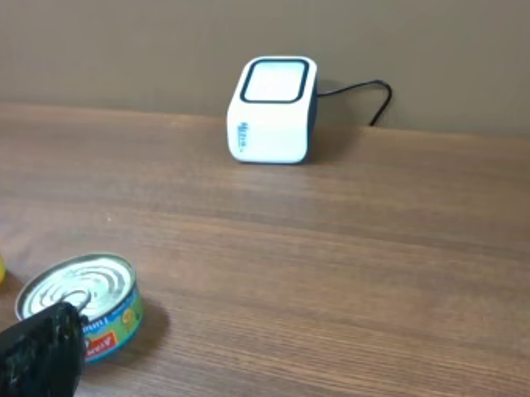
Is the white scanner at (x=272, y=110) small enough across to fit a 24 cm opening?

yes

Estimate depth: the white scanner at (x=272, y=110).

54.7 cm

